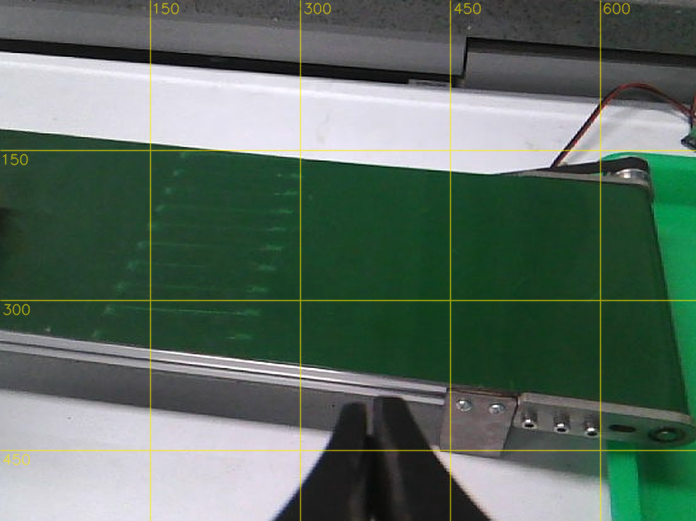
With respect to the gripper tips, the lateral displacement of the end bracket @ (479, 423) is 5.0 centimeters to the right.
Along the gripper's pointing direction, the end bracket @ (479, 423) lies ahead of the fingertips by 16.1 centimeters.
